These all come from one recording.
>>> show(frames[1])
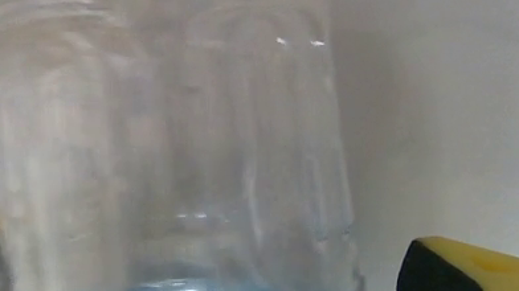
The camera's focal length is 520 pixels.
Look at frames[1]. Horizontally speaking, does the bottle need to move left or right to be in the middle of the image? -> Right
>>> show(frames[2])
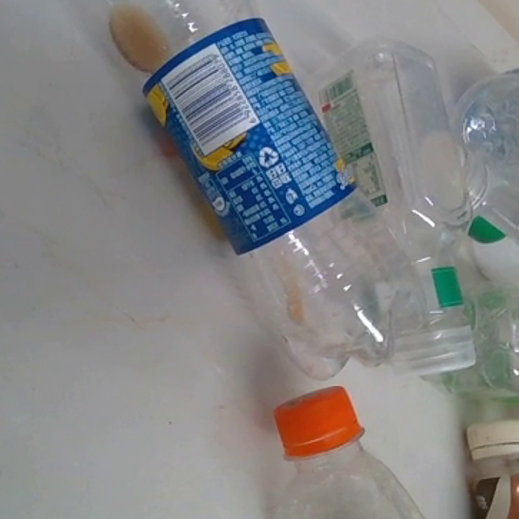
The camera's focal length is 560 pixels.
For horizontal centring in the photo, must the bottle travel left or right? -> Left
